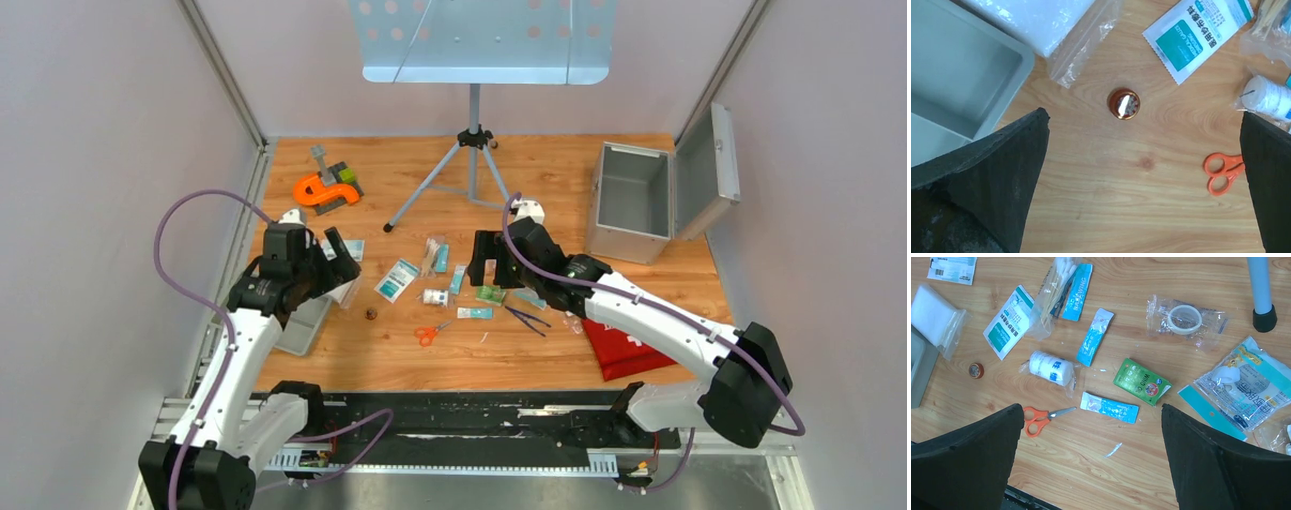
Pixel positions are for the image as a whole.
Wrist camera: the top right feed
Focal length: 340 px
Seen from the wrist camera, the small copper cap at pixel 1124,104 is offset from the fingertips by 16 mm to the left.
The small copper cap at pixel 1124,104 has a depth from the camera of 285 mm.
